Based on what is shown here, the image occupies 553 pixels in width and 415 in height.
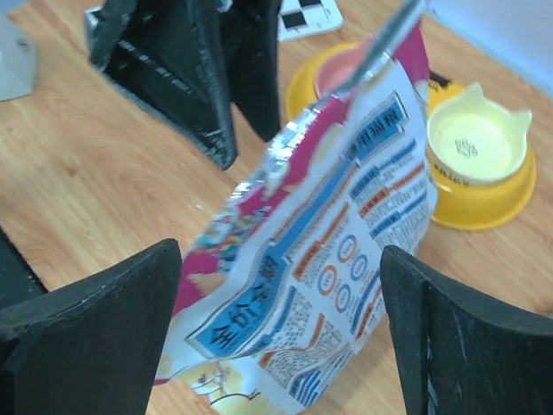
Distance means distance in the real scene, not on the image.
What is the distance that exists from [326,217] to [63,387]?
0.676ft

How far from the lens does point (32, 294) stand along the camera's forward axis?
0.500 metres

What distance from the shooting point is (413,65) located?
26.9 centimetres

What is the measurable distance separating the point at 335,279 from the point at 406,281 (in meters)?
0.194

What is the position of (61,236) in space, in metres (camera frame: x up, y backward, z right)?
(-0.038, -0.528, -0.289)

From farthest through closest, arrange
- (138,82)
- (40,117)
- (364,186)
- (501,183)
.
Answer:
(40,117)
(501,183)
(364,186)
(138,82)

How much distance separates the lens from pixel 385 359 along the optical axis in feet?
1.463

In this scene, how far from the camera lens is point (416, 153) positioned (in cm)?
29.3

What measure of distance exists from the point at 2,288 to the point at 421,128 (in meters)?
0.536

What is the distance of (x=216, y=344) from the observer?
0.759 feet

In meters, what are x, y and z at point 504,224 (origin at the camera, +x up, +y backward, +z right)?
(-0.023, -0.492, 0.303)

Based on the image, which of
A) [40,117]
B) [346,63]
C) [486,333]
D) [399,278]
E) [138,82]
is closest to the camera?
[486,333]

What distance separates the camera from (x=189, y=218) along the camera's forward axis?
20.66 inches

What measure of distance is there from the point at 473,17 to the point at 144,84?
0.604m

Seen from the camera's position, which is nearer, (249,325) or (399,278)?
(399,278)

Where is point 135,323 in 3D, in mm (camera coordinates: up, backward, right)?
(-33, -109, -39)

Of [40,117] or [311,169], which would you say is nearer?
[311,169]

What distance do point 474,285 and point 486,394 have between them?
459 millimetres

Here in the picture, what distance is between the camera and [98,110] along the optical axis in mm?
598

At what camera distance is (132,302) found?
0.108 metres

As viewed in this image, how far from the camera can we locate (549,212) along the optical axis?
1.618 ft

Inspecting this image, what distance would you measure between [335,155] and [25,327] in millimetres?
203

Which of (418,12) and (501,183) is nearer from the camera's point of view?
(418,12)
